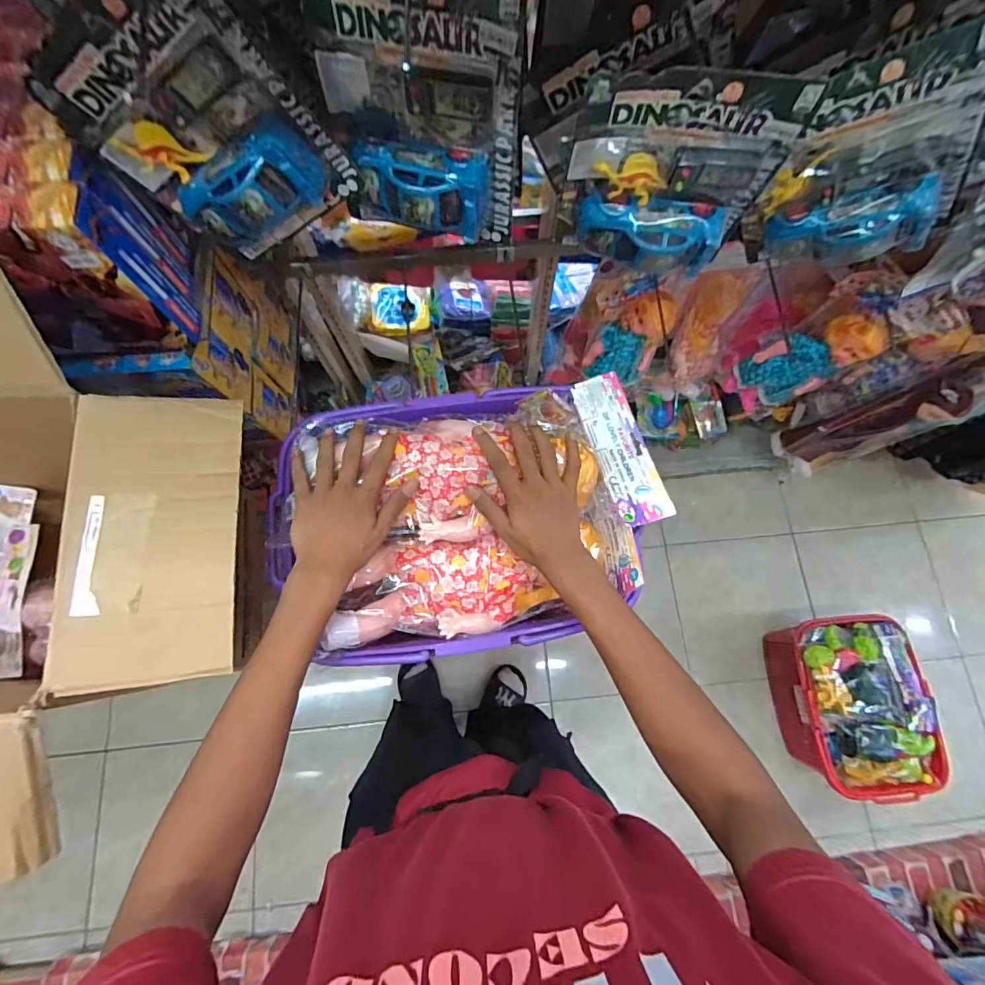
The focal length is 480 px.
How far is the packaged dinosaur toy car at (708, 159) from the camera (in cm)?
46.9
